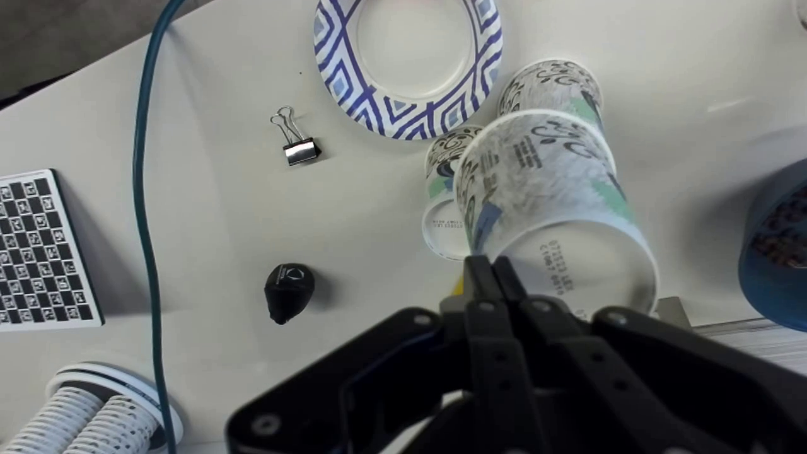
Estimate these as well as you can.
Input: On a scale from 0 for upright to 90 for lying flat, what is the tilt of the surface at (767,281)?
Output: 16°.
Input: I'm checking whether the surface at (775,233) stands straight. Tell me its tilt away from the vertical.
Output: 88°.
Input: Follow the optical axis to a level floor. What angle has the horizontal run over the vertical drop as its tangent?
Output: 35°.
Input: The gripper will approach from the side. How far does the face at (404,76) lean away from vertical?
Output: 89°.
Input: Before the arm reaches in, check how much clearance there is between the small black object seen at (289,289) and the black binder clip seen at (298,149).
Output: 14 cm.
